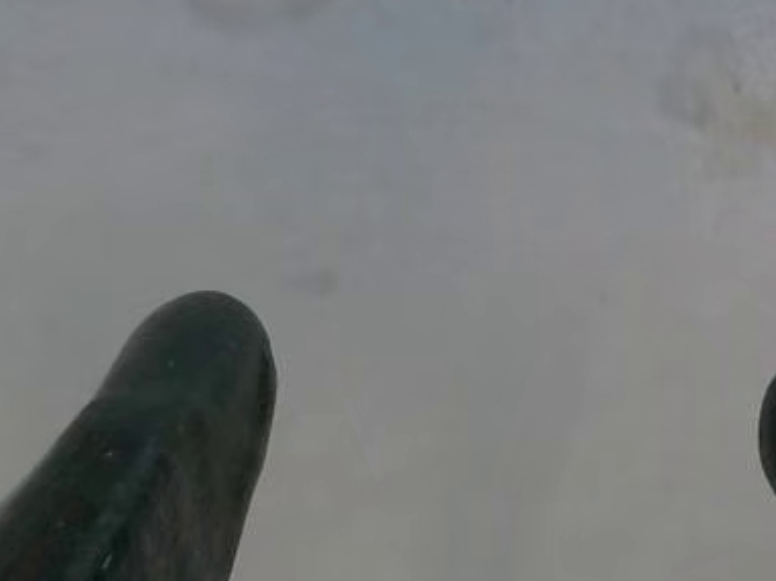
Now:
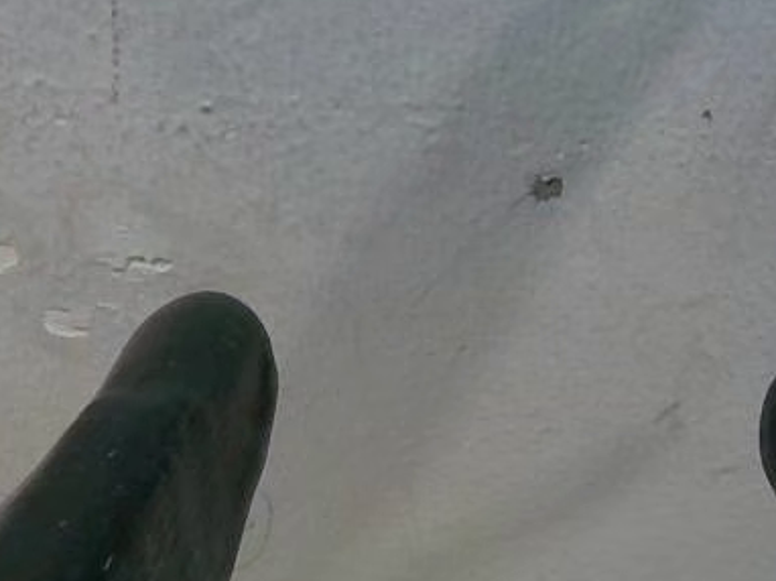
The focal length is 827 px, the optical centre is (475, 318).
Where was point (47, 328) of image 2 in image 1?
out of view
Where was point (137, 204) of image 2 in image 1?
out of view
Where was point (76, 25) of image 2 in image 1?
out of view
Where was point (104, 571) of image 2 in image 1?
on the gripper
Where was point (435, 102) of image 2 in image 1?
out of view
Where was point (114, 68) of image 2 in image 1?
out of view
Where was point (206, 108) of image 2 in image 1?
out of view
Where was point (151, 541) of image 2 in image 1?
on the gripper
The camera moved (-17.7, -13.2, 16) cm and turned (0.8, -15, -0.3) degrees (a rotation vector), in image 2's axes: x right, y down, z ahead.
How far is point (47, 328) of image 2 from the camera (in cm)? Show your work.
Same point in image 1: out of view, so can't triangulate
Estimated depth ≈ 23.3 cm
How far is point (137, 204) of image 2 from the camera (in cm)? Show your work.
Same point in image 1: out of view, so can't triangulate
Estimated depth ≈ 21.5 cm
